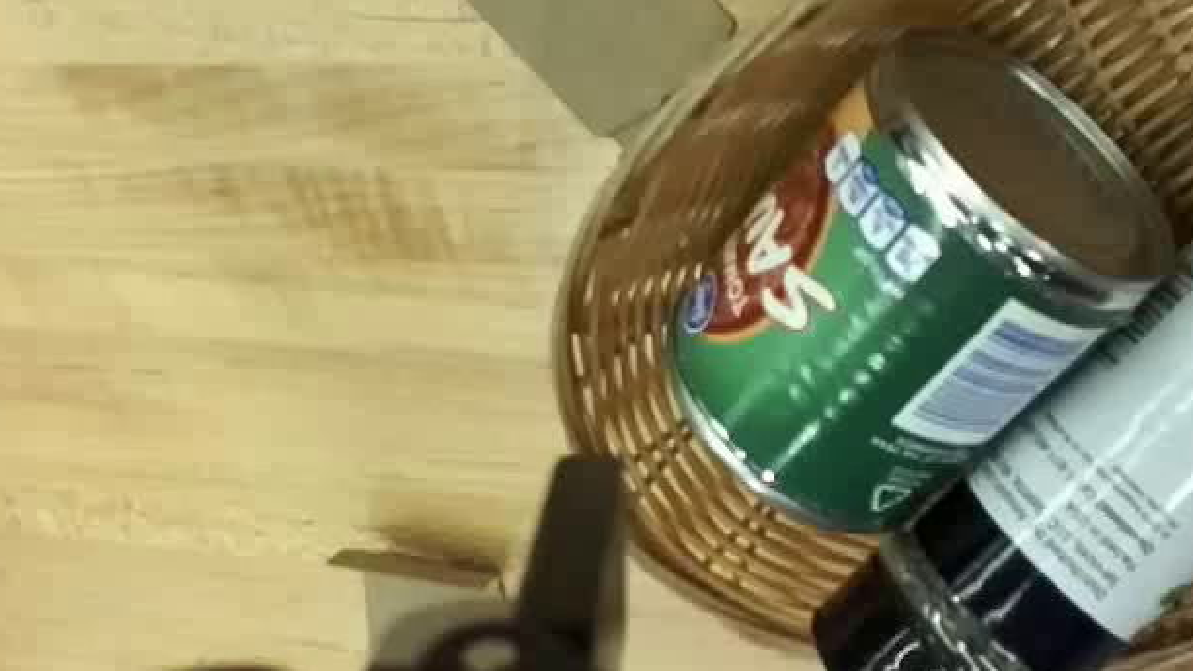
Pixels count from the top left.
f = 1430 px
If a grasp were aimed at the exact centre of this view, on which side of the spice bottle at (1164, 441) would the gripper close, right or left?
Left.
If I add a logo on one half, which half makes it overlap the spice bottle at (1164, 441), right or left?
Right.
